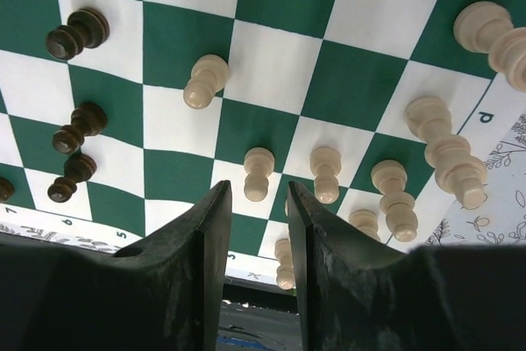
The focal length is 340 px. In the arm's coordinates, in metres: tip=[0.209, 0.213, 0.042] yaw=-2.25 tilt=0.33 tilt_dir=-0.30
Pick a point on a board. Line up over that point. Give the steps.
Board: pixel (330, 43)
Going straight down, the gripper lands at: (261, 170)
Offset right in the image ~ 0.028 m
Offset up in the image ~ 0.056 m
Image right, in the arm's axes = (cos(yaw), sin(yaw)) = (cos(-2.25), sin(-2.25)) = (-0.628, -0.778)
Image up, in the arm's axes = (-sin(yaw), cos(yaw)) = (0.778, -0.628)
Move = offset right * image right + offset up * image up = 0.028 * (-0.628, -0.778) + 0.056 * (0.778, -0.628) = (0.026, -0.057) m
Goal = tip + move = (0.209, 0.213) + (0.026, -0.057) = (0.235, 0.156) m
Distance to move = sqrt(0.026**2 + (-0.057)**2) = 0.063 m
Lined up before moving (within 0.02 m)? 0.063 >= 0.02, so no
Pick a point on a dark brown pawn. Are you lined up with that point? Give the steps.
Dark brown pawn: pixel (79, 166)
Going straight down, the gripper lands at: (261, 170)
Offset right in the image ~ -0.099 m
Offset up in the image ~ -0.011 m
Image right, in the arm's axes = (cos(yaw), sin(yaw)) = (cos(-2.25), sin(-2.25)) = (-0.628, -0.778)
Image up, in the arm's axes = (-sin(yaw), cos(yaw)) = (0.778, -0.628)
Move = offset right * image right + offset up * image up = -0.099 * (-0.628, -0.778) + (-0.011) * (0.778, -0.628) = (0.054, 0.084) m
Goal = tip + move = (0.209, 0.213) + (0.054, 0.084) = (0.263, 0.297) m
Distance to move = sqrt(0.054**2 + 0.084**2) = 0.100 m
Lined up (within 0.02 m)? 0.100 >= 0.02, so no
